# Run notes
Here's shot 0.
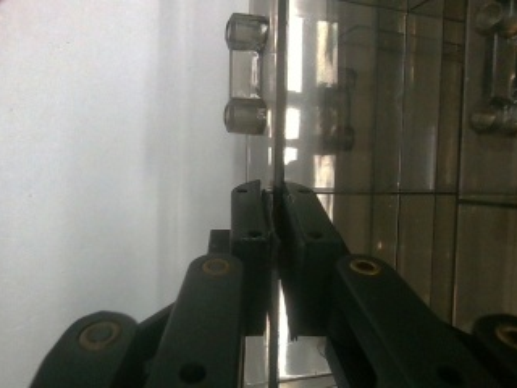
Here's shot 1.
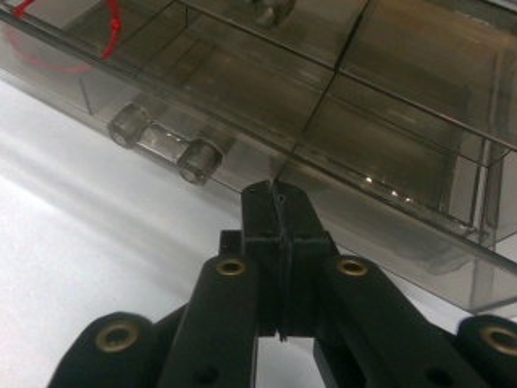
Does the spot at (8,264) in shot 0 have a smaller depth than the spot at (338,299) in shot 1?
no

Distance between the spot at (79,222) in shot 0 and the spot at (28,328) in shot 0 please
46 millimetres

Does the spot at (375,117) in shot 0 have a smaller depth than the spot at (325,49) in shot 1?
no

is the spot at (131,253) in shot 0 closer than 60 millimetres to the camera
no

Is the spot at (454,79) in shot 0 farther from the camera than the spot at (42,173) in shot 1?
yes

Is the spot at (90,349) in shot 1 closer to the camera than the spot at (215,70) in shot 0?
yes

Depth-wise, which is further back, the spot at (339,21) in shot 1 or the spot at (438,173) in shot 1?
the spot at (438,173) in shot 1

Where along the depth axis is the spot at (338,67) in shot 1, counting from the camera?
110 millimetres

